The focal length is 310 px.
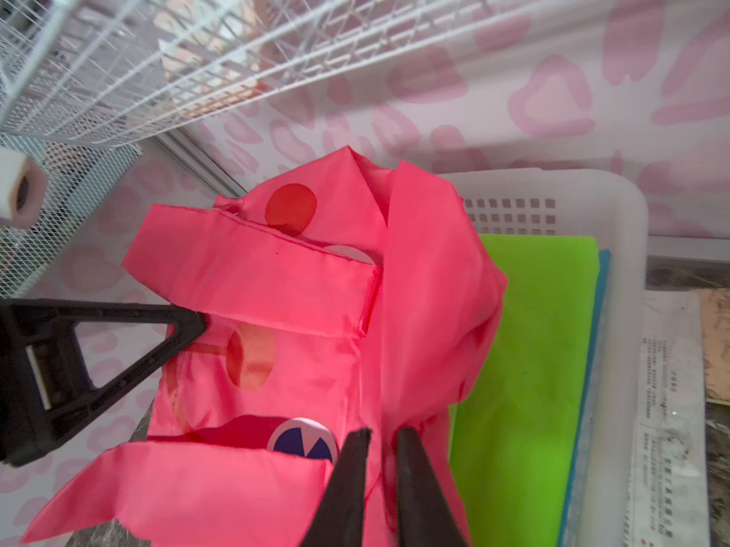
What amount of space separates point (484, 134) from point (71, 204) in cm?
47.8

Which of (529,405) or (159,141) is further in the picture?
(159,141)

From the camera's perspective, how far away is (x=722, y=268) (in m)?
0.229

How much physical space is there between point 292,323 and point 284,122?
0.310 metres

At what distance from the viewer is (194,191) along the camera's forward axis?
57.8cm

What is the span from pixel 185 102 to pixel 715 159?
34.1cm

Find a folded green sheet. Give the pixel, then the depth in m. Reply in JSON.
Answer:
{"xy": [522, 379], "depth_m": 0.159}

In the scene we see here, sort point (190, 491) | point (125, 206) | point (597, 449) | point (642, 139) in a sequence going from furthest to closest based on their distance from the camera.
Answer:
point (125, 206) > point (642, 139) > point (190, 491) > point (597, 449)

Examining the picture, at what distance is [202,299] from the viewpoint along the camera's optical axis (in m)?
0.181

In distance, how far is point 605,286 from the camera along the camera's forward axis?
0.171m

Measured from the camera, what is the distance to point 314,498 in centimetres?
13.7

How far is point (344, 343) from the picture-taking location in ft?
0.490

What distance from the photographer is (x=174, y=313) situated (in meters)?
0.182

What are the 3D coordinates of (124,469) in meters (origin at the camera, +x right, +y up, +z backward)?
(-0.142, -0.108, -0.186)

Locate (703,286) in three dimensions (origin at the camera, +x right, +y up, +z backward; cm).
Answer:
(25.7, -0.9, -22.4)

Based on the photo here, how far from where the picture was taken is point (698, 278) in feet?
0.752

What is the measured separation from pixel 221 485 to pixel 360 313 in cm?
11.0

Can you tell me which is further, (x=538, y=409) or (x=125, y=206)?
(x=125, y=206)
